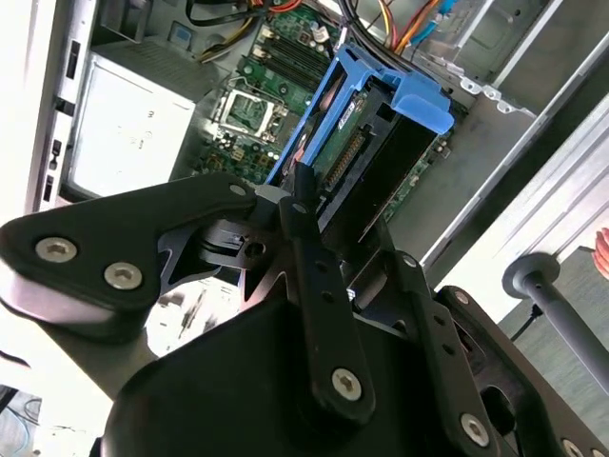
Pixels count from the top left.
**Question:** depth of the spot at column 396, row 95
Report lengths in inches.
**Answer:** Maybe 4 in.

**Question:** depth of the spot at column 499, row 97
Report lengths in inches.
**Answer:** Maybe 11 in.

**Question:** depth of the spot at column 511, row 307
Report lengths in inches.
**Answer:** Maybe 23 in.

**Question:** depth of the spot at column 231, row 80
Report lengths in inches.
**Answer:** Maybe 16 in.

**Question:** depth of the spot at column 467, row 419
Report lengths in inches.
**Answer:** Maybe 3 in.

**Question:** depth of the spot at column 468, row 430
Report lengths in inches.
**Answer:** Maybe 3 in.

